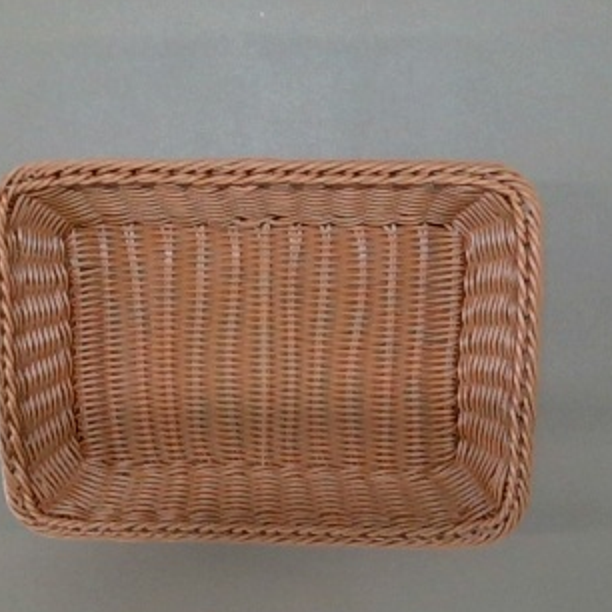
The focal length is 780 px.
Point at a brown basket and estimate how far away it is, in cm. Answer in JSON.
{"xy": [273, 351], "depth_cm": 55.0}
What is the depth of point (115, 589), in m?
0.586
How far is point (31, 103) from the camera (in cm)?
53.2
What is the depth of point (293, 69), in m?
0.521
